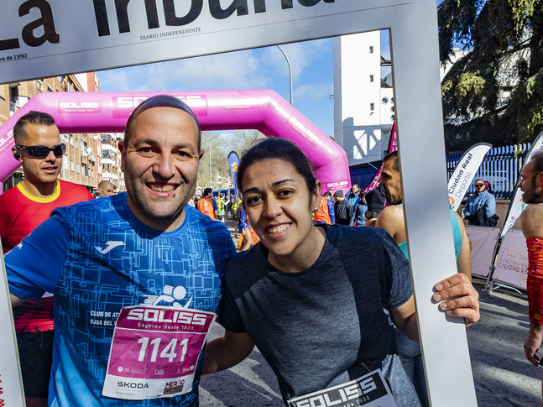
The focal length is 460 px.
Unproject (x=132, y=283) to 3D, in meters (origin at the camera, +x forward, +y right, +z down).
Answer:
(1.26, -0.40, 0.23)

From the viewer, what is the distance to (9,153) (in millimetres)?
2021

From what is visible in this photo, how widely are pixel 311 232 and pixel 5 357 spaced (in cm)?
93

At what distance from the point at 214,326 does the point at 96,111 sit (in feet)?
14.6

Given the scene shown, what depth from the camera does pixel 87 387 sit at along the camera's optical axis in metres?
1.24

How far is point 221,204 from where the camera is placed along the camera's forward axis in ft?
79.5

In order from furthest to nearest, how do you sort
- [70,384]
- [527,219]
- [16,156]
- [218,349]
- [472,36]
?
[472,36] > [527,219] > [16,156] > [218,349] > [70,384]

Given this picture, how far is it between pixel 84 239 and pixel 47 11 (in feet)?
2.05

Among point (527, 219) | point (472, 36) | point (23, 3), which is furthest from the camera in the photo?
point (472, 36)

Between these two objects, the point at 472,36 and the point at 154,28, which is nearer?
the point at 154,28

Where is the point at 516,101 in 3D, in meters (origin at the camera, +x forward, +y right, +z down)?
(15.46, 7.30, -3.08)

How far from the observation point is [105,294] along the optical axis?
125 cm

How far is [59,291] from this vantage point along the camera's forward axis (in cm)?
128

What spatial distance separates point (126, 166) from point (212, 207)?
10853mm

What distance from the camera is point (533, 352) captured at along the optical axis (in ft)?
8.96

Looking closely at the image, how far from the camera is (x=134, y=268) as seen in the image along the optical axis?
127 centimetres

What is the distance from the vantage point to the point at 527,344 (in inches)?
107

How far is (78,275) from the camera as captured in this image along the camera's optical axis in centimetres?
127

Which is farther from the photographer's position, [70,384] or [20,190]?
[20,190]

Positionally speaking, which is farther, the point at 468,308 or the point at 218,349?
the point at 218,349

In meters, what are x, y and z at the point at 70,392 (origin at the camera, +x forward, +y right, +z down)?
(1.25, -0.58, 0.55)

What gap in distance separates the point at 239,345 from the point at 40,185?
1.38 metres

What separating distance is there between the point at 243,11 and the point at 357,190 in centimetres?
1267
